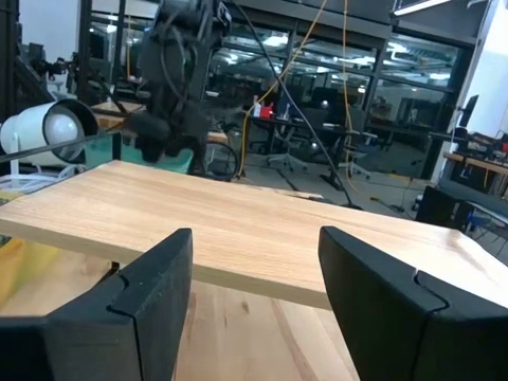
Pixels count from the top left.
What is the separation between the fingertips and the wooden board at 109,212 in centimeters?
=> 19.3
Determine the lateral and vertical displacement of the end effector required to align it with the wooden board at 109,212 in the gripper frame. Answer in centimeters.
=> 10.6 to the left, 5.6 down
